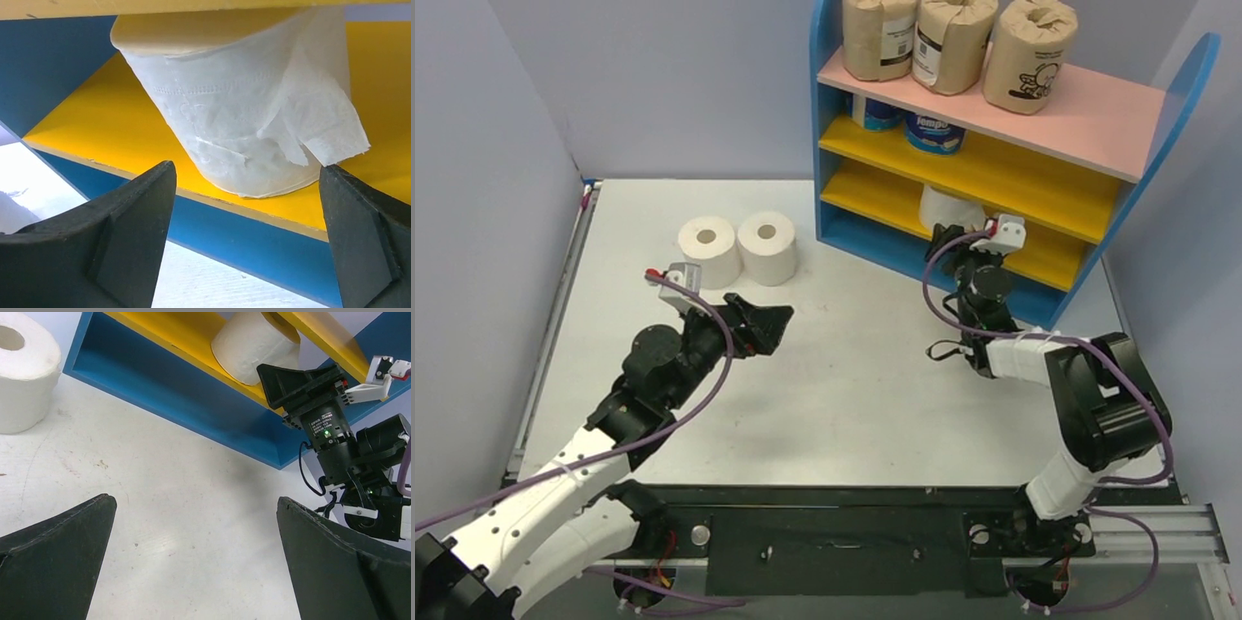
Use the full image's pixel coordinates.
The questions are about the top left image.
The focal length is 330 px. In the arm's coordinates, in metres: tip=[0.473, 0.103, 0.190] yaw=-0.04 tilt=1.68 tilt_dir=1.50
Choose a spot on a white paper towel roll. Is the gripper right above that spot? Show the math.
White paper towel roll: at (239, 121)
Going straight down, the gripper lands at: (247, 168)
Offset right in the image ≈ 0.003 m
Offset up in the image ≈ 0.006 m
Image right, in the arm's axes = (cos(yaw), sin(yaw)) = (cos(-0.04), sin(-0.04)) = (0.999, -0.040)
Image up, in the arm's axes = (-sin(yaw), cos(yaw)) = (0.040, 0.999)
Move = offset right * image right + offset up * image up = 0.003 * (0.999, -0.040) + 0.006 * (0.040, 0.999) = (0.003, 0.006) m
Goal = tip + move = (0.473, 0.103) + (0.003, 0.006) = (0.476, 0.109) m
Distance to move = sqrt(0.003^2 + 0.006^2) = 0.007 m
Lined up (within 0.02 m)? 0.007 < 0.02, so yes
